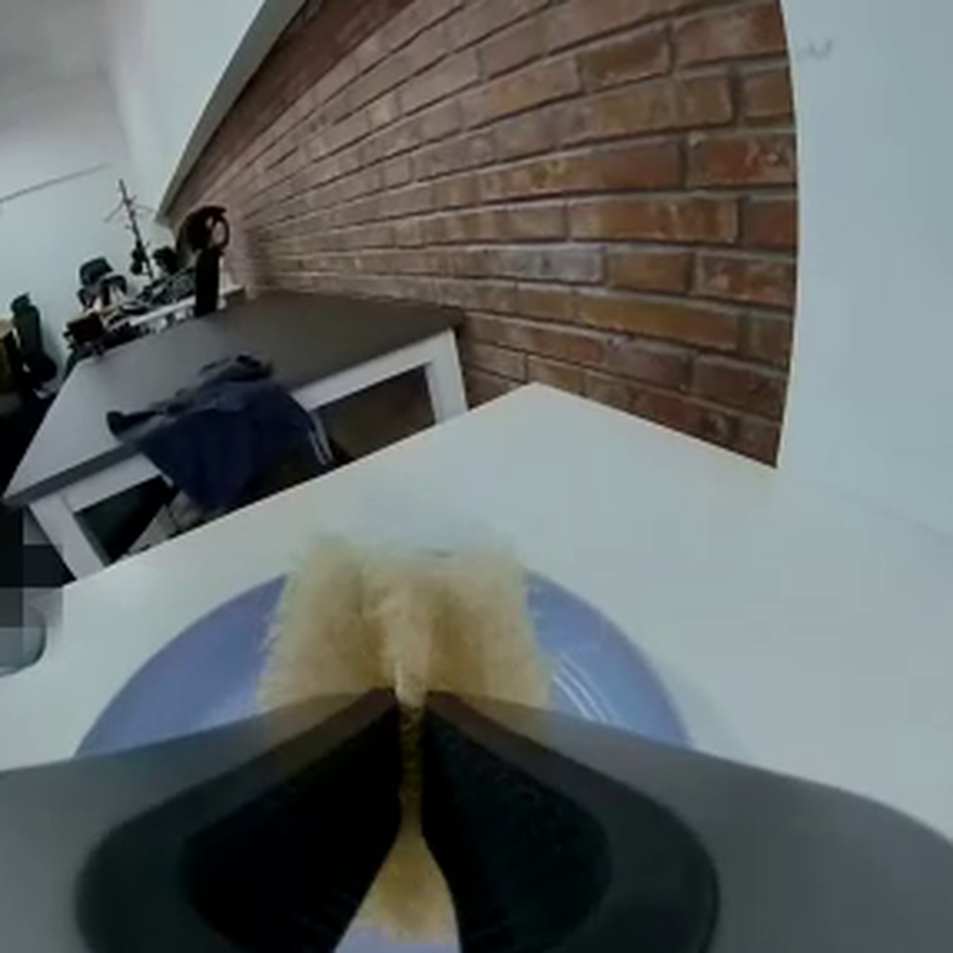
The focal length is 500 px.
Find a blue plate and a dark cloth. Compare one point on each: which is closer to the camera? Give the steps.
Blue plate: pixel (197, 679), depth ~ 23.2 cm
Dark cloth: pixel (220, 433), depth ~ 73.0 cm
Depths: 23.2 < 73.0
Closer: blue plate
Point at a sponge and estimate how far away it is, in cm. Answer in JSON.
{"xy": [396, 622], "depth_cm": 11.4}
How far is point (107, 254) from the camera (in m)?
4.240
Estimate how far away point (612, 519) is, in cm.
30.8
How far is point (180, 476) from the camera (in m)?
0.722
